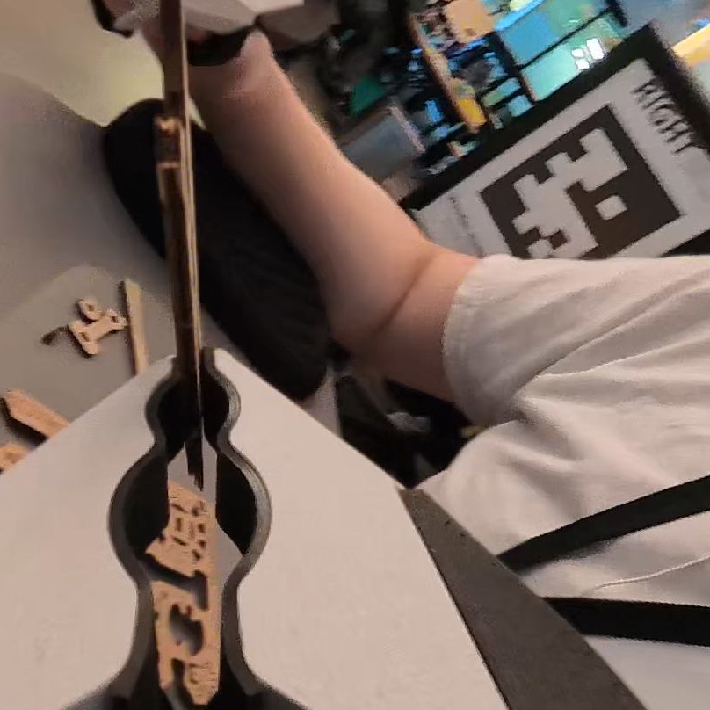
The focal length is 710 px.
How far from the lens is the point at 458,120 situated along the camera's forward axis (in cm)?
506.4

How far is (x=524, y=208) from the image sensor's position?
0.871 m

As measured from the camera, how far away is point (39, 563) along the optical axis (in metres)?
0.076

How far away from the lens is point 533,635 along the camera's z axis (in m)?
0.079

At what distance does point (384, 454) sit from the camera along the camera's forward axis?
2.101 meters
